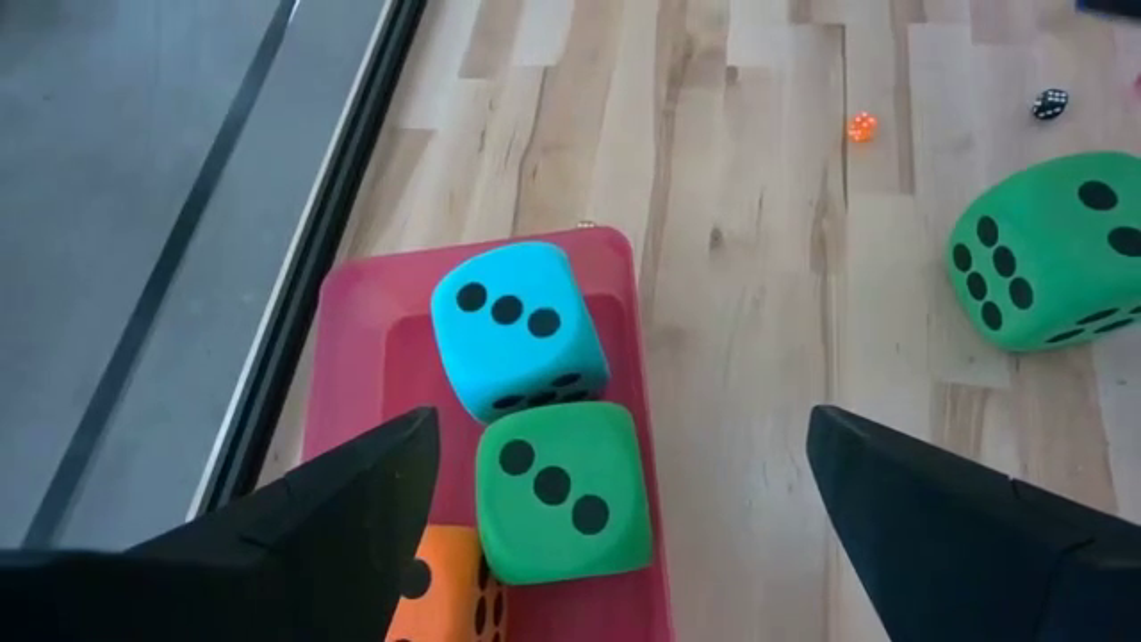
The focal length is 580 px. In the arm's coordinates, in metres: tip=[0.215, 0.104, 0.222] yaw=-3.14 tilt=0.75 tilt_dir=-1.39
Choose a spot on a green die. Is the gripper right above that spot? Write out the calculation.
Green die: at (560, 482)
Going straight down, the gripper lands at: (662, 510)
Error right in the image ≈ -0.045 m
Error up in the image ≈ 0.011 m
Image right, in the arm's axes = (cos(yaw), sin(yaw)) = (cos(-3.14), sin(-3.14)) = (-1.000, -0.002)
Image up, in the arm's axes = (-sin(yaw), cos(yaw)) = (0.002, -1.000)
Move = error right × image right + error up × image up = -0.045 × (-1.000, -0.002) + 0.011 × (0.002, -1.000) = (0.045, -0.011) m
Goal = tip + move = (0.215, 0.104) + (0.045, -0.011) = (0.260, 0.093) m
Distance to move = √(0.045² + (-0.011)²) = 0.046 m
Lined up (within 0.02 m)? 0.046 ≥ 0.02, so no
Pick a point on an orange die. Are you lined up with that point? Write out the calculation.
Orange die: at (861, 125)
Going straight down, the gripper lands at: (662, 510)
Error right in the image ≈ 0.148 m
Error up in the image ≈ 0.253 m
Image right, in the arm's axes = (cos(yaw), sin(yaw)) = (cos(-3.14), sin(-3.14)) = (-1.000, -0.002)
Image up, in the arm's axes = (-sin(yaw), cos(yaw)) = (0.002, -1.000)
Move = error right × image right + error up × image up = 0.148 × (-1.000, -0.002) + 0.253 × (0.002, -1.000) = (-0.147, -0.253) m
Goal = tip + move = (0.215, 0.104) + (-0.147, -0.253) = (0.068, -0.149) m
Distance to move = √((-0.147)² + (-0.253)²) = 0.293 m
Lined up (within 0.02 m)? 0.293 ≥ 0.02, so no
